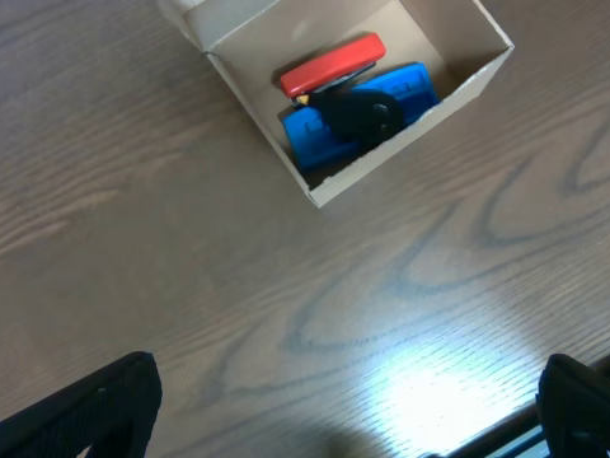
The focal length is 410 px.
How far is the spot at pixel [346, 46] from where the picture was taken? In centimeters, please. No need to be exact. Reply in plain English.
The estimated depth of the spot at pixel [346, 46] from the camera is 38 cm.
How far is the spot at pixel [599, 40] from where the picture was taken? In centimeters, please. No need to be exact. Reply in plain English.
The estimated depth of the spot at pixel [599, 40] from the camera is 38 cm.
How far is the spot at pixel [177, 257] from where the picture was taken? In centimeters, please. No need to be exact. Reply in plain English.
The estimated depth of the spot at pixel [177, 257] from the camera is 42 cm.
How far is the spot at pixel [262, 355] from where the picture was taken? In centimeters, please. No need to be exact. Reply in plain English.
The estimated depth of the spot at pixel [262, 355] from the camera is 40 cm.
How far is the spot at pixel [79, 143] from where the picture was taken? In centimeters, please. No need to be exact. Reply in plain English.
The estimated depth of the spot at pixel [79, 143] from the camera is 44 cm.
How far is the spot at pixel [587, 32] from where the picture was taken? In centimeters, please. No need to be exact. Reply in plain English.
The estimated depth of the spot at pixel [587, 32] from the camera is 38 cm.
